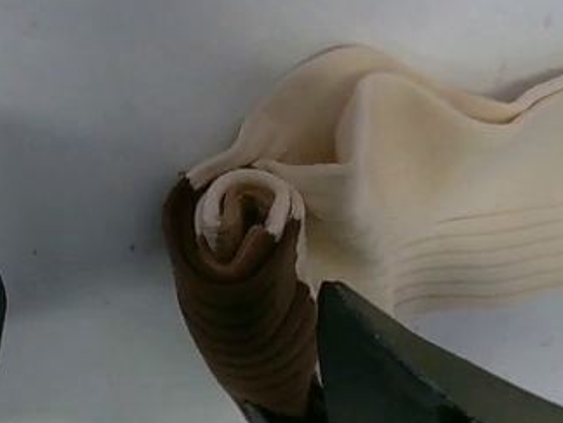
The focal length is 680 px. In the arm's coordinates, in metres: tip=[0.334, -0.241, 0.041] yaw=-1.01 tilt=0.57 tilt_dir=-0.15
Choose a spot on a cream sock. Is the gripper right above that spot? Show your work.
Cream sock: at (450, 197)
Spot straight below the gripper: (119, 231)
Gap right in the picture ≈ 0.102 m
Gap up in the picture ≈ -0.005 m (as if seen from straight overhead; perspective puts the point's pixel above the landing spot)
Picture right, in the arm's axes = (cos(yaw), sin(yaw)) = (cos(-1.01), sin(-1.01)) = (0.532, -0.847)
Picture up, in the arm's axes = (-sin(yaw), cos(yaw)) = (0.847, 0.532)
Move = gap right × picture right + gap up × picture up = 0.102 × (0.532, -0.847) + (-0.005) × (0.847, 0.532) = (0.050, -0.089) m
Target = tip + move = (0.334, -0.241) + (0.050, -0.089) = (0.384, -0.330) m
Length of the move = √(0.050² + (-0.089)²) = 0.102 m
Lined up (within 0.02 m)? 0.102 ≥ 0.02, so no
